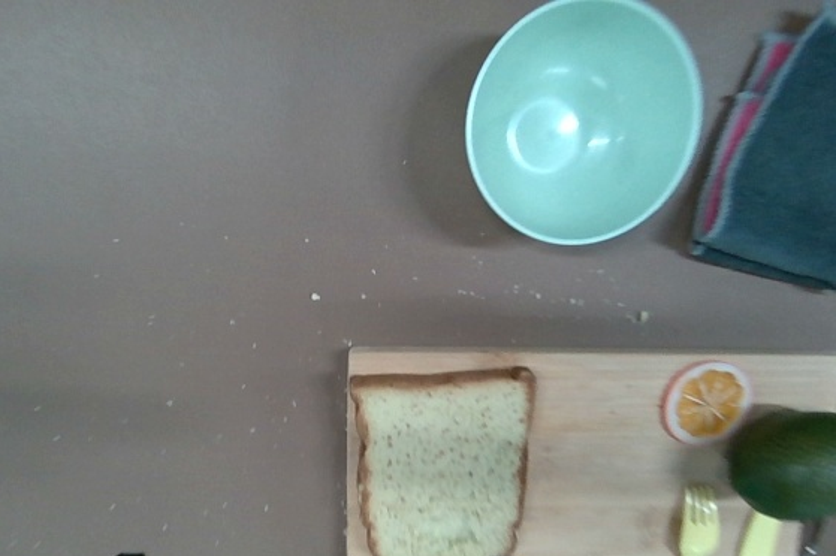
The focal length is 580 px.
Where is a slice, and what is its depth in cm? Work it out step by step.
Pixel: (444, 468)
Edge pixels: (358, 478), (525, 468)
Size in pixels = √((525 - 358)² + (478 - 468)²) = 167 px
Physical size ≈ 10.8 cm
Depth = focal length · physical size / size in pixels = 580 · 10.8 / 167 = 37.5 cm
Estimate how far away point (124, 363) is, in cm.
38.1
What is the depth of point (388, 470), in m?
0.37
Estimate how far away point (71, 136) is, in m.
0.34
